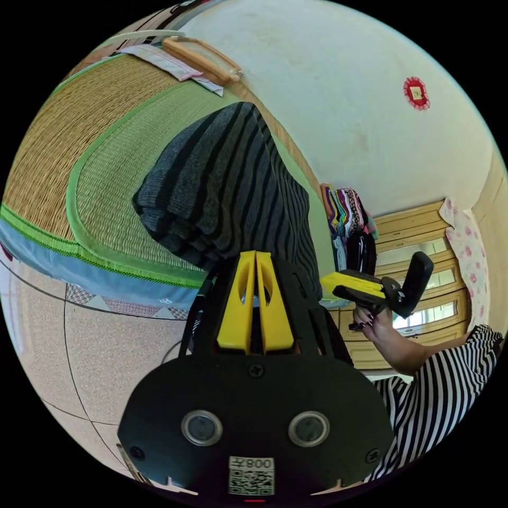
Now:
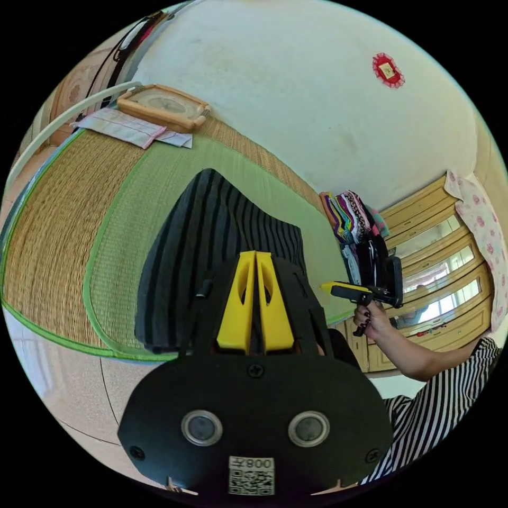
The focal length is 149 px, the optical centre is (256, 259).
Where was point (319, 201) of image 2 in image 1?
[319, 190]
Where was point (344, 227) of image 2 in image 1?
[338, 220]
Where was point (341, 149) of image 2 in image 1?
[352, 146]
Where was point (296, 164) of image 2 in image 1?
[306, 148]
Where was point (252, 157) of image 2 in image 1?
[270, 127]
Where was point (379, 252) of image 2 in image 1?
[368, 249]
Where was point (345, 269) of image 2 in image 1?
[333, 258]
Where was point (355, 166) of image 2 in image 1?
[361, 167]
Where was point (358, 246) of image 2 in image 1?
[349, 240]
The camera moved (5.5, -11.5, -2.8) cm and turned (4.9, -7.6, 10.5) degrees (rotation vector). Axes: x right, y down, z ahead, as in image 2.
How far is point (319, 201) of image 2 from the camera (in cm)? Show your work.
In image 1: (319, 190)
Lens distortion: too large to triangulate
Estimated depth ≈ 117.1 cm
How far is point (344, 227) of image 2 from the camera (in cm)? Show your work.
In image 1: (338, 220)
Lens distortion: too large to triangulate
Estimated depth ≈ 105.8 cm
